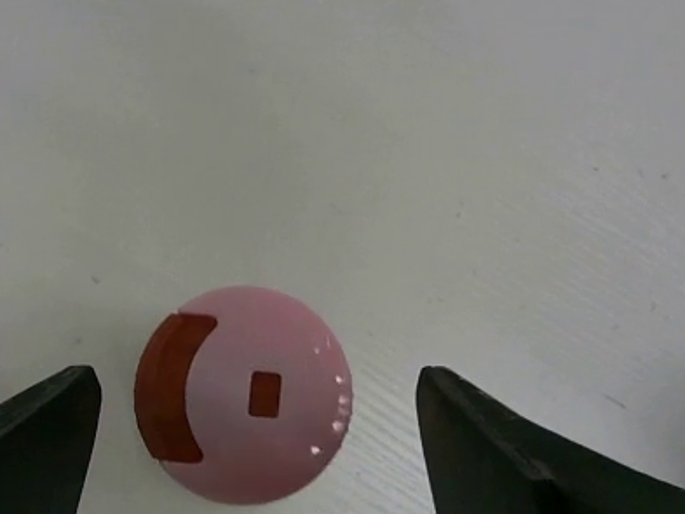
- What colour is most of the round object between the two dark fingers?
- Most of the round object is pink.
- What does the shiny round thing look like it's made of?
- Probably smooth, glossy plastic
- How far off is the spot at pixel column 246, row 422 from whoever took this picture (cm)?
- 13.8 centimetres
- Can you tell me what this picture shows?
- A shiny pink round object with a curved reddish-brown patch and a small reddish-brown square sits between two dark gripper fingers, over a pale, lightly marked surface.
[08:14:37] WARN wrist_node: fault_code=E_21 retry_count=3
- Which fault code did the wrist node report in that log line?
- E_21
